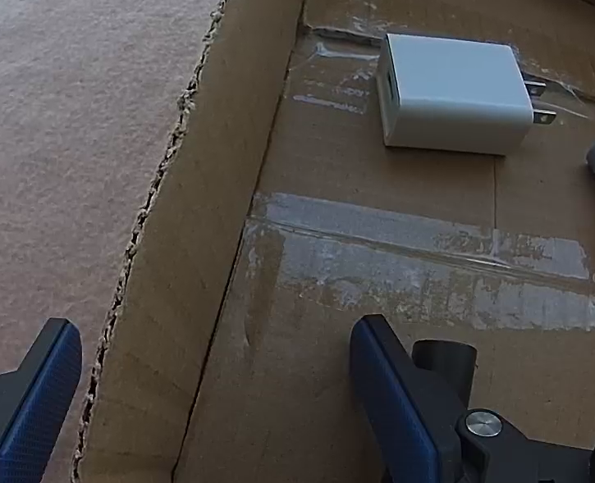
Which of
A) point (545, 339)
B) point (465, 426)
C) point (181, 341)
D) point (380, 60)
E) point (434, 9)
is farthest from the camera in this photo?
point (434, 9)

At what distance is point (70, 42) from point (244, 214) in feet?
0.358

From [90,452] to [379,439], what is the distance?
0.201ft

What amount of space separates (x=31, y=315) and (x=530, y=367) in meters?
0.145

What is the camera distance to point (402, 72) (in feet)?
0.476

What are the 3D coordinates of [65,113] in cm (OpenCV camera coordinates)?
(-8.1, -4.5, 16.0)

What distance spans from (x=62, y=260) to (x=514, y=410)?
0.138 m

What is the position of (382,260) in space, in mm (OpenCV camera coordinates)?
(24, 6, 142)

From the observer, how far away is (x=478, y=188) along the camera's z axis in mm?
156

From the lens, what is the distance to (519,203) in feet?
0.508

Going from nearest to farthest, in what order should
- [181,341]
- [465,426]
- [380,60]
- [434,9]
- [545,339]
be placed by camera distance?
[465,426] → [181,341] → [545,339] → [380,60] → [434,9]

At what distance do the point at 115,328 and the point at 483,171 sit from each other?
0.131 m

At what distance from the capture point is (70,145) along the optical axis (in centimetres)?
15.4

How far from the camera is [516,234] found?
150 mm

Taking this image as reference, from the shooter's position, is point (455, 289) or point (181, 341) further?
point (455, 289)

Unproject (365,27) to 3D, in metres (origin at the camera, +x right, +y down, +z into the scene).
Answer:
(0.028, -0.080, 0.178)

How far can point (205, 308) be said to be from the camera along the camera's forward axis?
0.117 metres

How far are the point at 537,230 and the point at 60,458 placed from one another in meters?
0.156

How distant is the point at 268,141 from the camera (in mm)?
156

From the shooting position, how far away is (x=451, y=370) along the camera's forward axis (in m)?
0.114

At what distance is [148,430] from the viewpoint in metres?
0.089

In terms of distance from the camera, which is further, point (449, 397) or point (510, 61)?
point (510, 61)
